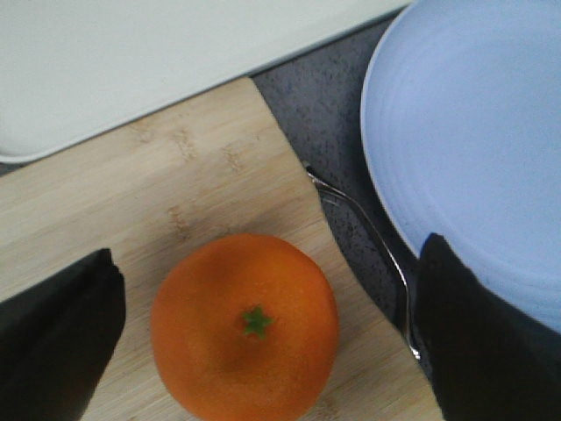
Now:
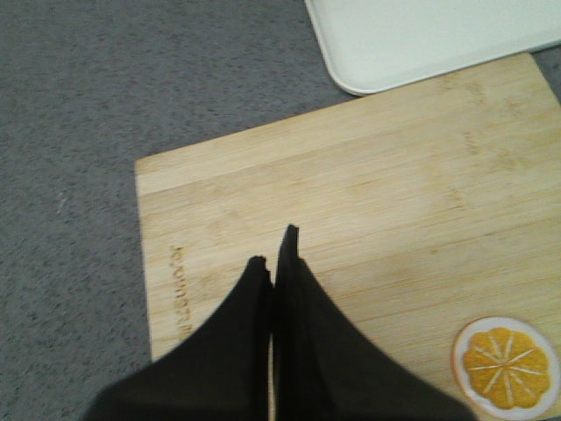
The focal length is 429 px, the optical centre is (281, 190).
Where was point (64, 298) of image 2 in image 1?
out of view
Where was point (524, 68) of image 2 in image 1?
[244, 100]
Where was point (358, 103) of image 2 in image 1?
[9, 182]
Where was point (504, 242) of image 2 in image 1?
hidden
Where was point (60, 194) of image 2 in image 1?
out of view
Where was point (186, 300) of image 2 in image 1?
out of view
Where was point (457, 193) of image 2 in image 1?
hidden
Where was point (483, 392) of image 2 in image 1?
out of view
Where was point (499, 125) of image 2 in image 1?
[216, 191]
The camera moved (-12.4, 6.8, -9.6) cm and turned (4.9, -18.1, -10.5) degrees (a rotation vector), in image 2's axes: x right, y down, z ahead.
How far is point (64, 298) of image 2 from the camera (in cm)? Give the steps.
In image 1: out of view, so can't triangulate
Estimated depth ≈ 34.1 cm
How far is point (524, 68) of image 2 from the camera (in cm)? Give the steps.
In image 1: (244, 100)
Lens distortion: small
Without the rotation = (244, 100) rotated by (-4.9, 18.1, 10.5) degrees = (394, 143)
Parallax in x = 394 - 524 = -130 px
Pixels from centre = 394 - 281 = 113 px
Depth = (focal length * move right - pixels from centre * move ahead) / parallax = (429 * (-12.4) - 113 * (-9.6)) / (-130) = (-5319.6 - (-1084.8)) / (-130) = -4234.8 / (-130) = 32.6 cm
